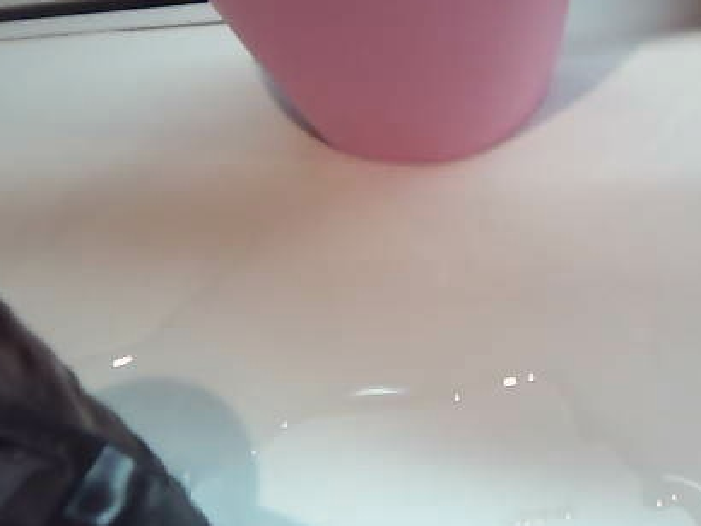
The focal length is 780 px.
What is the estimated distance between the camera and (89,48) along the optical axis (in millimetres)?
357

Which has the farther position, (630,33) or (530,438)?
(630,33)

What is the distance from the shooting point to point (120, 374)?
21.9 cm

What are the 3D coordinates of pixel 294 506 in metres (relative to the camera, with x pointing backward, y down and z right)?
(-0.173, 0.055, -0.013)

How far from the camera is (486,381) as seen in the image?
7.05 inches

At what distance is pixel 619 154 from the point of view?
0.214m

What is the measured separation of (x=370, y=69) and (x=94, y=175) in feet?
0.417

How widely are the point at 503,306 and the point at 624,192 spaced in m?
0.047

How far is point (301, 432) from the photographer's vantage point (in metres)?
0.186

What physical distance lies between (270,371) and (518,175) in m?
0.089

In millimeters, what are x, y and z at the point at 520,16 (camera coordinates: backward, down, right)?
(-199, -62, 43)

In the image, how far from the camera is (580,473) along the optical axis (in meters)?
0.157

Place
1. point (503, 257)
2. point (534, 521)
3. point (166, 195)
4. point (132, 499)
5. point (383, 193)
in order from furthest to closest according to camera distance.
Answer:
point (166, 195), point (383, 193), point (503, 257), point (534, 521), point (132, 499)

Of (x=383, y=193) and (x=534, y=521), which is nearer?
(x=534, y=521)

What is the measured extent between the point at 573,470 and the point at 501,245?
0.224 ft

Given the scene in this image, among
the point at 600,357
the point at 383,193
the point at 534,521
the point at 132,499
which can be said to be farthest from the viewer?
the point at 383,193

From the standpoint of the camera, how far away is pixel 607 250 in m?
0.194

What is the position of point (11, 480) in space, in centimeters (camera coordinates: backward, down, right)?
(-9.8, 2.7, -4.2)

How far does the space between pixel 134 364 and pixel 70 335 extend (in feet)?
0.092

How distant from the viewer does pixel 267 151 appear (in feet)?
0.875

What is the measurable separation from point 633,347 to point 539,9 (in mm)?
90

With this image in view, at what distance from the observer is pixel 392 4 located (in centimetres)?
18.9

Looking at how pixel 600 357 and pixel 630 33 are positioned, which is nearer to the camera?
pixel 600 357
